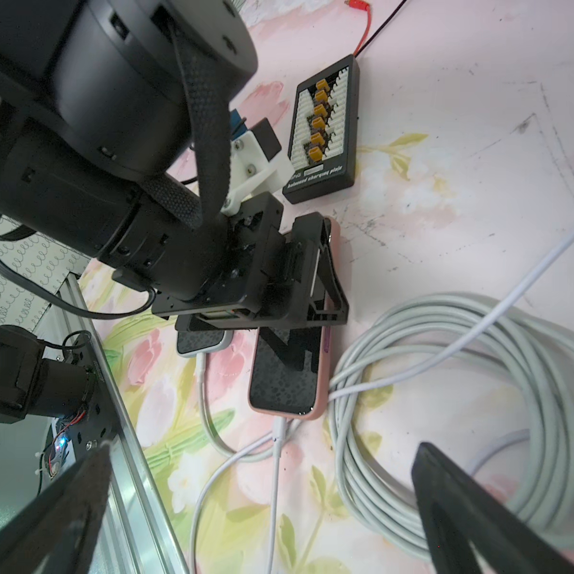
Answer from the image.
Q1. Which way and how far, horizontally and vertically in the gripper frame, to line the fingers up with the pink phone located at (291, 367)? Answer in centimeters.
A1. right 2.3 cm, then down 6.7 cm

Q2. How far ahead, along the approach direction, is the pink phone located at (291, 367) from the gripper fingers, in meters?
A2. 0.118 m

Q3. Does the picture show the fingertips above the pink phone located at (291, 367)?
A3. no

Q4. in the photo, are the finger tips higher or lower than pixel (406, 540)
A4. higher

